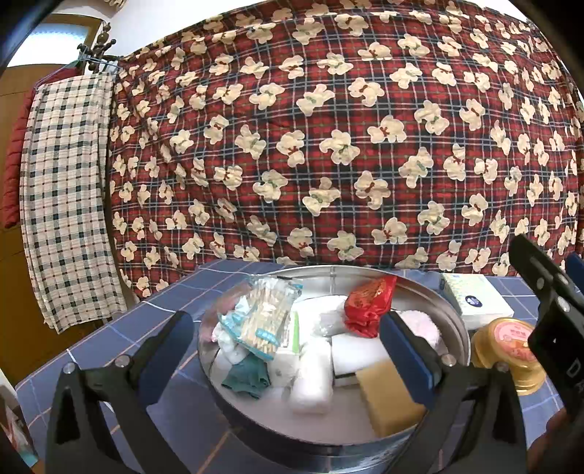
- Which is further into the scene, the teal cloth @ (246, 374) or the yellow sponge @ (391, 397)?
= teal cloth
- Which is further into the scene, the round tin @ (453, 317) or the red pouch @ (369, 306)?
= red pouch
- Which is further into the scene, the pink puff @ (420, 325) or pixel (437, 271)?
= pixel (437, 271)
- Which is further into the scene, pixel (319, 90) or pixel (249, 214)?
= pixel (249, 214)
